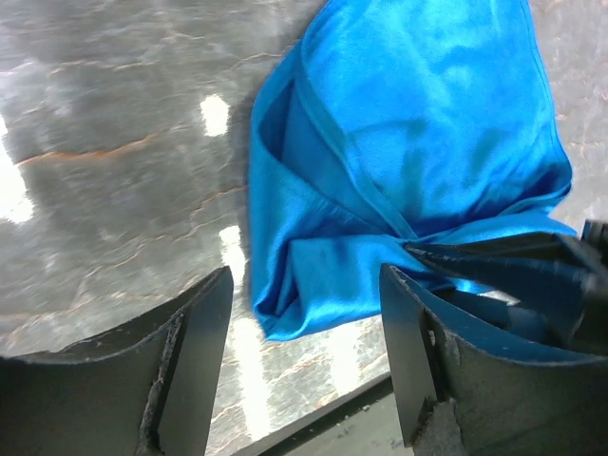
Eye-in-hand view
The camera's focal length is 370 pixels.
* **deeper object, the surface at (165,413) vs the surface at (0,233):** the surface at (0,233)
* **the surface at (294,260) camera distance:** 18 centimetres
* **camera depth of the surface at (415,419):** 10 centimetres
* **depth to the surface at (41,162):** 12 centimetres
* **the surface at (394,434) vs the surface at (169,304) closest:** the surface at (169,304)
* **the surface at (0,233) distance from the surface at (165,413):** 9 centimetres
